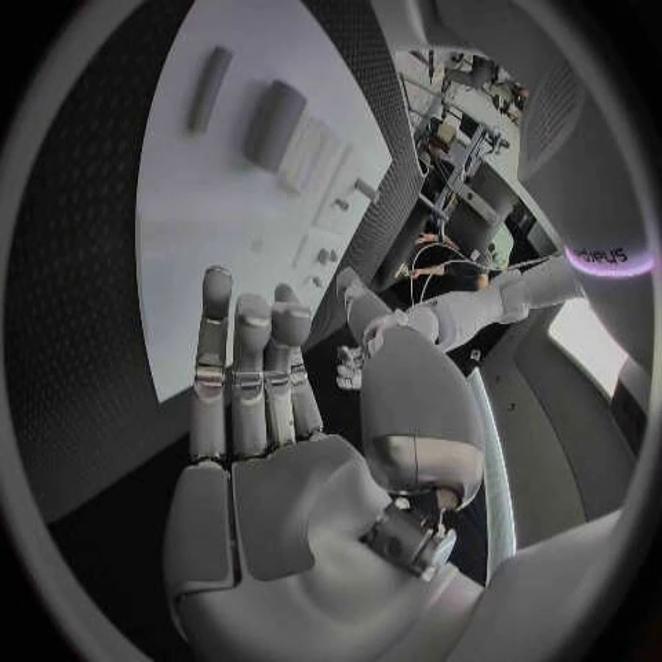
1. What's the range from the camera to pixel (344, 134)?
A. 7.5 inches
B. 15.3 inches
A
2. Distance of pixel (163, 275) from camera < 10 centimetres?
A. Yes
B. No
B
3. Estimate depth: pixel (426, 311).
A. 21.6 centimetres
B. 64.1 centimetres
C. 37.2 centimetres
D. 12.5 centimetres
C
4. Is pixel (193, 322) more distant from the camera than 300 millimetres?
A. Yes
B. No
B
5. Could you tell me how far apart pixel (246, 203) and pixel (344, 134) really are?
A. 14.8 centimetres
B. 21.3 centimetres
A
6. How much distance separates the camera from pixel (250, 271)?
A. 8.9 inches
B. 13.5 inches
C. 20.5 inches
A
